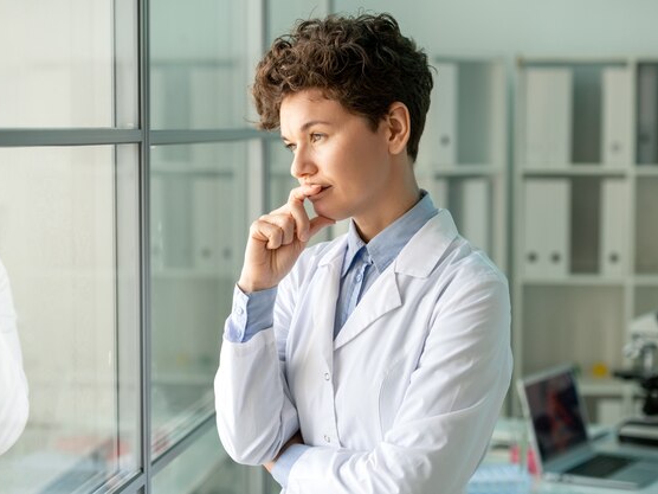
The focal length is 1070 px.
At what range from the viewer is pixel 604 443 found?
10.6 ft

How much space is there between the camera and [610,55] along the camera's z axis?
4435 mm

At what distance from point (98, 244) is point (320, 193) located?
495 mm

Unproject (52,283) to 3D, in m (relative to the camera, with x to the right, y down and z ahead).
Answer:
(-0.42, 0.06, 1.62)

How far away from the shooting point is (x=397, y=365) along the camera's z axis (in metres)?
1.49

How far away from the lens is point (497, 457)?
3000 millimetres

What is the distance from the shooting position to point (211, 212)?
2630 millimetres

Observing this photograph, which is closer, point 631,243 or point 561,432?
point 561,432

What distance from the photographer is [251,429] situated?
155cm

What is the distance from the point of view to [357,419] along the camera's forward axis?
1.50 metres

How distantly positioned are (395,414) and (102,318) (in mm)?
590

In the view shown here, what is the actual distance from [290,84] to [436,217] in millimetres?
304

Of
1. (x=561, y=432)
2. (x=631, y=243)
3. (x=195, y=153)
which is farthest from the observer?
(x=631, y=243)

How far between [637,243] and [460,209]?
0.82 m

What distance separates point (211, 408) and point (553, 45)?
2.97 m

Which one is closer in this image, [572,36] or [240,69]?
[240,69]

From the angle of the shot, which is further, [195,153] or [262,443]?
[195,153]

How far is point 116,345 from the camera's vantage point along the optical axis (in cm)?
187

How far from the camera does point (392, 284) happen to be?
1.53 m

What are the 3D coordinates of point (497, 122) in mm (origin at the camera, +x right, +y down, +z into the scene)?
(713, -525, 4533)

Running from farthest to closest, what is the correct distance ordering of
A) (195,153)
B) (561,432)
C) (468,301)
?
1. (561,432)
2. (195,153)
3. (468,301)

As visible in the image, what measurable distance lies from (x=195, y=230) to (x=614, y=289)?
2.69 metres

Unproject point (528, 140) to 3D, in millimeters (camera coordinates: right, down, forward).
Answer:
(834, -445, 4485)
